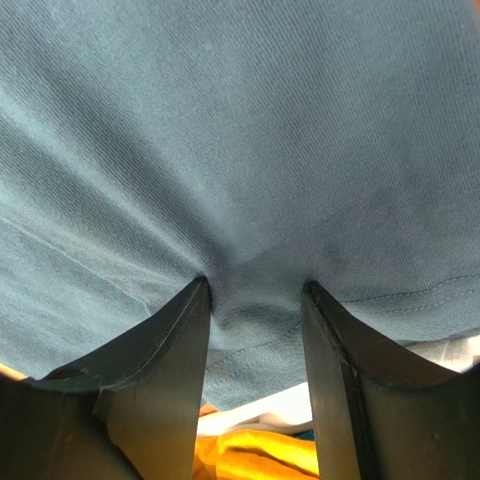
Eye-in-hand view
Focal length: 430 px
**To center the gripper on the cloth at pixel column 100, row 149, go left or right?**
The cloth at pixel column 100, row 149? left.

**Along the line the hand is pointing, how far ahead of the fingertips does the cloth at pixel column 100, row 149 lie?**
About 0.7 centimetres, forward only.

